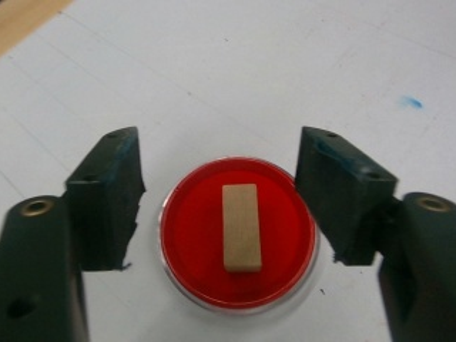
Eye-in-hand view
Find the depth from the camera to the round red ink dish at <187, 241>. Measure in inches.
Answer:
The depth is 6.0 in.
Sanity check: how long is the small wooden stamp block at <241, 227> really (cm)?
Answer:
3.6 cm end to end.
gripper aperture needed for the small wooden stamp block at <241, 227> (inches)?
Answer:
roughly 0.6 in
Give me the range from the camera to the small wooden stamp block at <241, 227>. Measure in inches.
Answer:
Close to 5.0 in.
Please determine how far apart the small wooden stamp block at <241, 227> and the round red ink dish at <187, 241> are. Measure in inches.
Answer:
Approximately 1.4 in.
